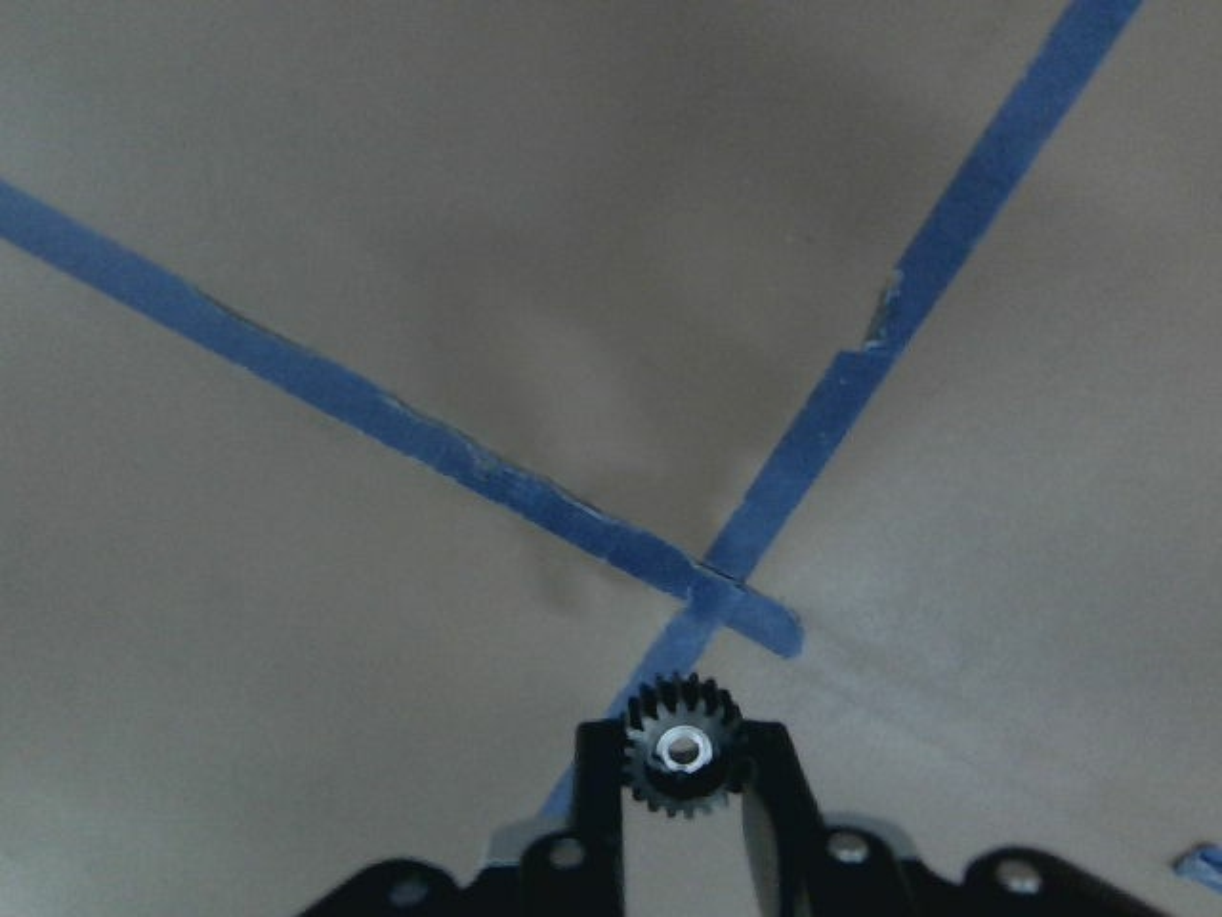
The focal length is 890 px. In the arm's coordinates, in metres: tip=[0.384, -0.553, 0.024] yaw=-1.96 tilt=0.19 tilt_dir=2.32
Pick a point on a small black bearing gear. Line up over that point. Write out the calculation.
Small black bearing gear: pixel (680, 721)
Going straight down, the gripper lands at: (680, 778)
Offset right in the picture ≈ 0.000 m
Offset up in the picture ≈ 0.018 m
Picture right, in the arm's axes = (cos(yaw), sin(yaw)) = (cos(-1.96), sin(-1.96)) = (-0.379, -0.925)
Picture up, in the arm's axes = (-sin(yaw), cos(yaw)) = (0.925, -0.379)
Move = offset right × picture right + offset up × picture up = 0.000 × (-0.379, -0.925) + 0.018 × (0.925, -0.379) = (0.017, -0.007) m
New position = tip + move = (0.384, -0.553) + (0.017, -0.007) = (0.401, -0.560) m
Length of the move = √(0.017² + (-0.007)²) = 0.018 m
Lined up before moving (within 0.02 m)? 0.018 < 0.02, so yes
